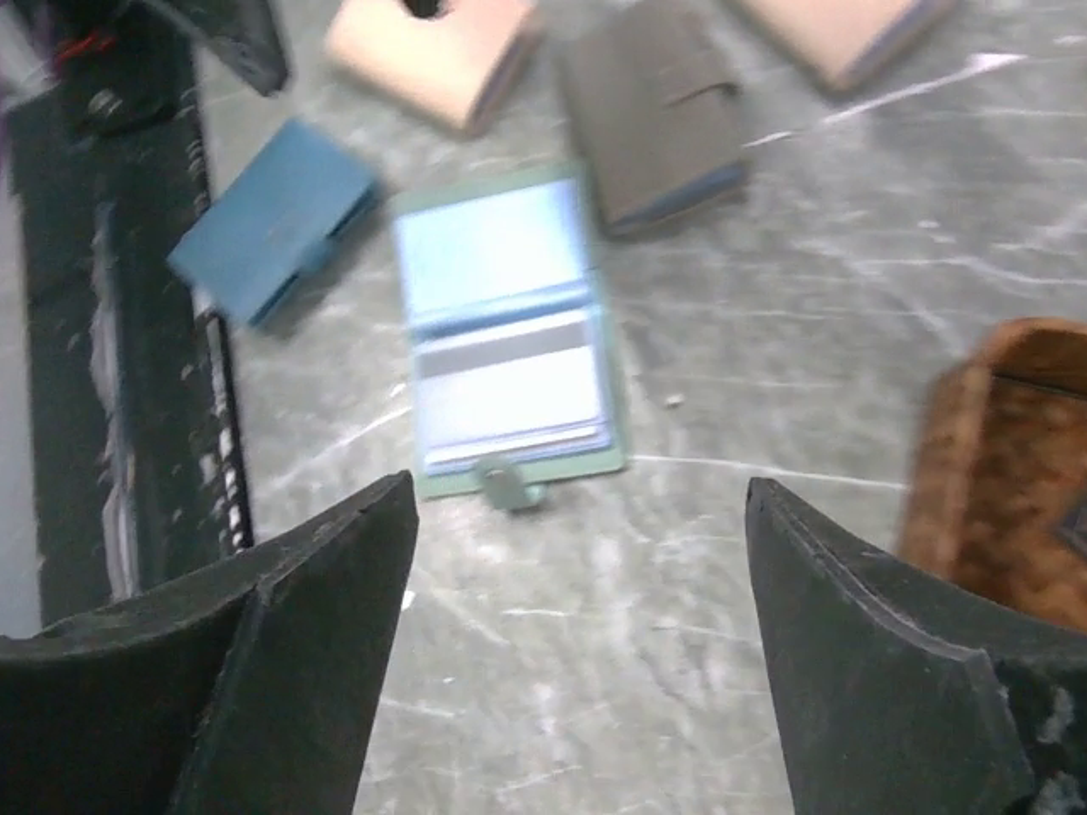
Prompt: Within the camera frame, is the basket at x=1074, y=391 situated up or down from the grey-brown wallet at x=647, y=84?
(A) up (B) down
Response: B

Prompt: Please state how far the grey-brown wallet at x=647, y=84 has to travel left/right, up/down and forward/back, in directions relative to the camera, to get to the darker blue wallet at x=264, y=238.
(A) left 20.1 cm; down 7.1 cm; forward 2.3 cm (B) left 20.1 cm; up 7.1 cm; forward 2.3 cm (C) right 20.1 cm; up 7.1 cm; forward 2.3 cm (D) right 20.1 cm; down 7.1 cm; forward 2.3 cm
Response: A

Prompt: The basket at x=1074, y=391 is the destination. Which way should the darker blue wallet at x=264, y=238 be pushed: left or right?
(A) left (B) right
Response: B

